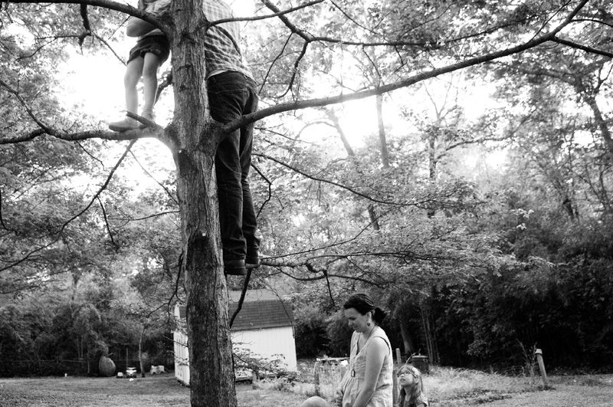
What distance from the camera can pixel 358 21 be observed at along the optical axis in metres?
4.84

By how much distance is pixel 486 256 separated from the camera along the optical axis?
659 centimetres

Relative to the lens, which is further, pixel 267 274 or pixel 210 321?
pixel 267 274

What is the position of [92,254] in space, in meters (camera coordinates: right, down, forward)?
(-3.67, 0.88, 9.02)

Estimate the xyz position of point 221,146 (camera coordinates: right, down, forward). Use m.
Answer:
(-0.45, -0.30, 2.79)

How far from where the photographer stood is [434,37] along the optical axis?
4123 mm

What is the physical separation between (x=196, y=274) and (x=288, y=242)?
170 inches

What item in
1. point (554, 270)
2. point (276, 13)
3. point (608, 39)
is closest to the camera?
point (276, 13)

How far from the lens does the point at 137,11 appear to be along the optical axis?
2506 millimetres

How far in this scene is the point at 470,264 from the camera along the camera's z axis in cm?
629

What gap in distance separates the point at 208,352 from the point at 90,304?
2636 centimetres

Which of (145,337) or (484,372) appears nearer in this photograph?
(484,372)

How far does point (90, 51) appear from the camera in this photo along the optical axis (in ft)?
18.8

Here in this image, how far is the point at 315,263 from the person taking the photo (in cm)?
615

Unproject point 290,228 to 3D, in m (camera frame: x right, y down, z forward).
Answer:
(-0.21, 0.33, 6.84)

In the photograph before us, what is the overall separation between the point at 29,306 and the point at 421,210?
19912mm

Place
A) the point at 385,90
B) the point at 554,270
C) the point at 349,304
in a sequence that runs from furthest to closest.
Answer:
the point at 554,270 → the point at 349,304 → the point at 385,90

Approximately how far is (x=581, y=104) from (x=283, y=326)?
16645 mm

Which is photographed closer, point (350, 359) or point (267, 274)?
point (350, 359)

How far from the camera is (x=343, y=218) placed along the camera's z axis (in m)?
7.31

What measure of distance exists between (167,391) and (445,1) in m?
16.4

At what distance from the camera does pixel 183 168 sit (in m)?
2.47

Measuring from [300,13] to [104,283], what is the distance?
9.01m
